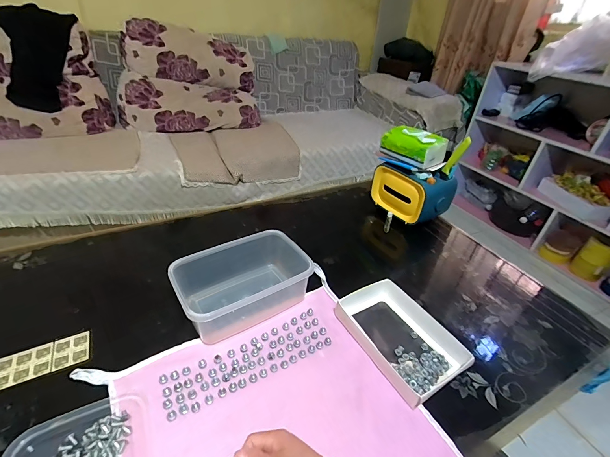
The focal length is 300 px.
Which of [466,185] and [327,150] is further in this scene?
[466,185]

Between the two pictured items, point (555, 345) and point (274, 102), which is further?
point (274, 102)

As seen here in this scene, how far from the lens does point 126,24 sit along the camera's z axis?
1.493 m

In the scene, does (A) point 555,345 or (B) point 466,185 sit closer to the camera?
(A) point 555,345

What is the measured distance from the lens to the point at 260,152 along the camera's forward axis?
1.429 m

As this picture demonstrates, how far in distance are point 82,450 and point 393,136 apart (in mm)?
860

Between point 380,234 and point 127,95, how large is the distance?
1435 millimetres

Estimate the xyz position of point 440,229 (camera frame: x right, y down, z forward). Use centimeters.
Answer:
(38.2, 0.2, 86.1)

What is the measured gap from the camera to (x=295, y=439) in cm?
36.5

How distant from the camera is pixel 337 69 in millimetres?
2327

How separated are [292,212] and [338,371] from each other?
79.0 cm

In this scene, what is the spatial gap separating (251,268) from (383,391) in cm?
35.0

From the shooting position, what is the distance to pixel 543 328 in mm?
598

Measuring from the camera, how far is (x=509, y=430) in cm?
45.8

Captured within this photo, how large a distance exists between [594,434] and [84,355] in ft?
5.507

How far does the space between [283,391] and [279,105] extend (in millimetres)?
1986

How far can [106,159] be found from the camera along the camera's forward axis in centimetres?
121.5

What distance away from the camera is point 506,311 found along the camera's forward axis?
2.038ft

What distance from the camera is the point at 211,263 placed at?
63.5 centimetres

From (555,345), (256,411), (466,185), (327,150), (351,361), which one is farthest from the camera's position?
(466,185)

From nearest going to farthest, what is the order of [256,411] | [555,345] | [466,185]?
1. [256,411]
2. [555,345]
3. [466,185]

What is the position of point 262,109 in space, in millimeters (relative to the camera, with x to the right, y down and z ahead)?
(-293, -813, 2081)

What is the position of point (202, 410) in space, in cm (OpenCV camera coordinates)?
(-14.8, 26.4, 44.2)
